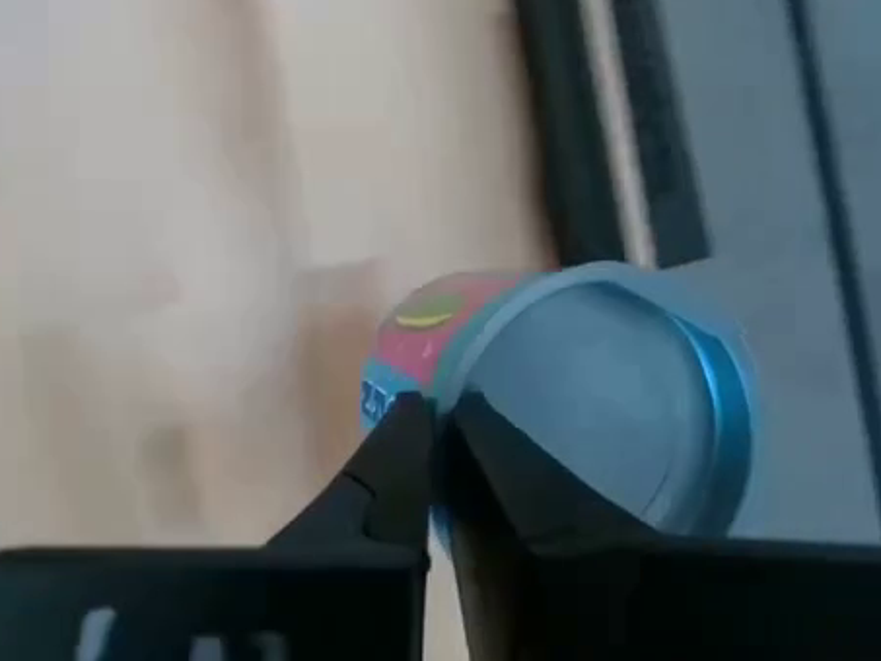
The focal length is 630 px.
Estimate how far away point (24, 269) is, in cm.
18.6
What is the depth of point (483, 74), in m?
0.239
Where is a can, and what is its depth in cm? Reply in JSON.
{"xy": [599, 356], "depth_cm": 12.3}
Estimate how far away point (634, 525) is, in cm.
6.3
